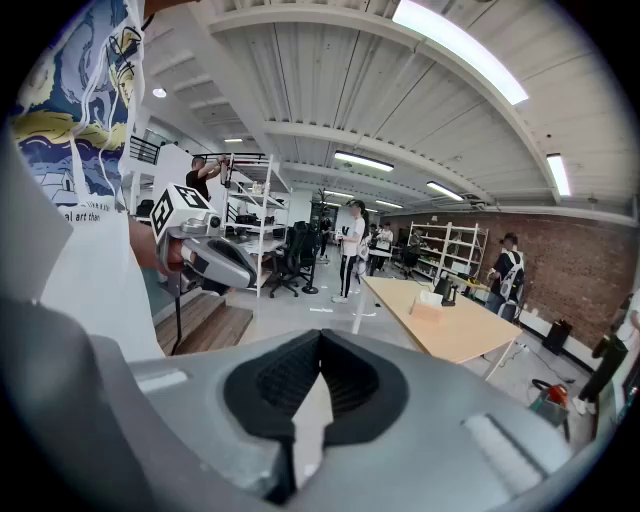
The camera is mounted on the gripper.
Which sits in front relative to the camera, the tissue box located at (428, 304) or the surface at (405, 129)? tissue box located at (428, 304)
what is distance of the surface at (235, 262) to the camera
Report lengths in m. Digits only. 0.18
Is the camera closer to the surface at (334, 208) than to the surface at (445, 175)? no
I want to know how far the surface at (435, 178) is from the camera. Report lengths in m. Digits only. 2.98
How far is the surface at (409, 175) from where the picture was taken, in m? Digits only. 3.33
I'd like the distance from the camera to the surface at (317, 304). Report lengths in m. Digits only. 2.19
